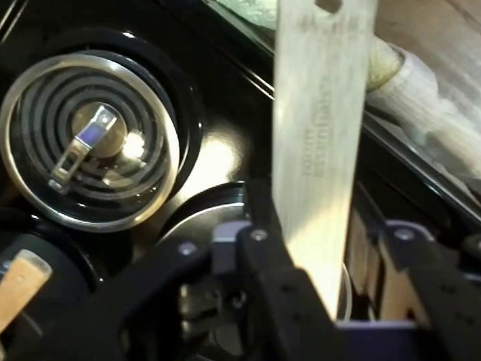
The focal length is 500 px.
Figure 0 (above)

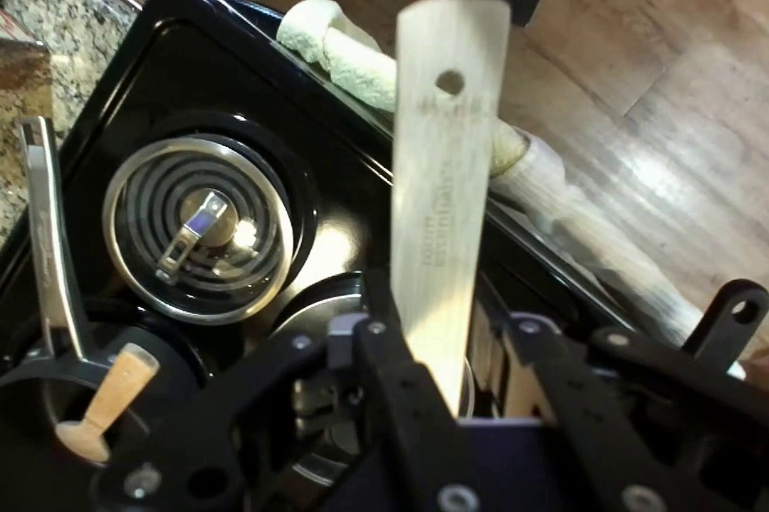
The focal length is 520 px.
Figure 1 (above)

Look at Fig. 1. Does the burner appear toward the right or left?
Left
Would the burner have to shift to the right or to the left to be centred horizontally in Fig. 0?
Right
